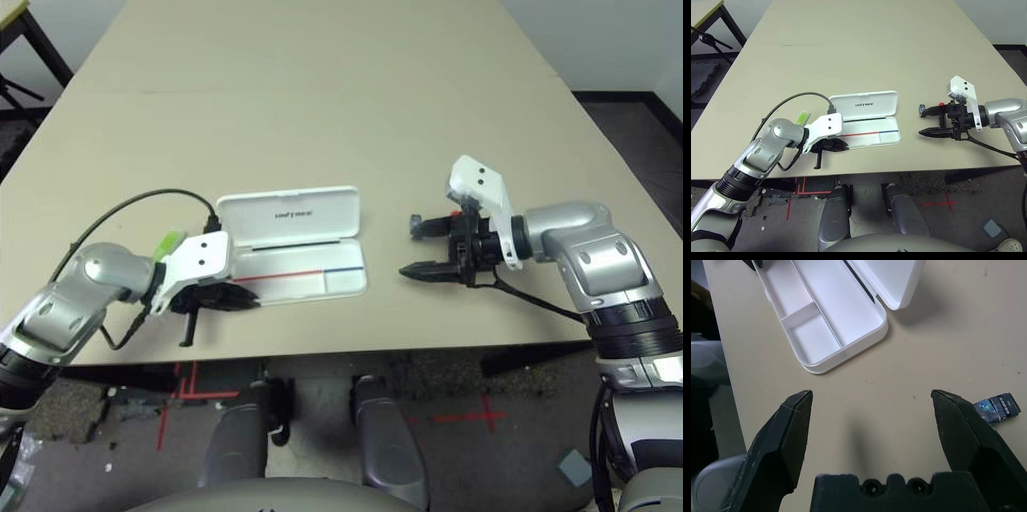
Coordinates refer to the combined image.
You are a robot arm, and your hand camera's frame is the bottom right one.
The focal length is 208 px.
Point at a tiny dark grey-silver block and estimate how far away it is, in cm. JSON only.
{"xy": [996, 407], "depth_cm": 13.6}
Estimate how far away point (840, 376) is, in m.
0.18
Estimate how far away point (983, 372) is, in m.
0.15
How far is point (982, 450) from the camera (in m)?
0.07
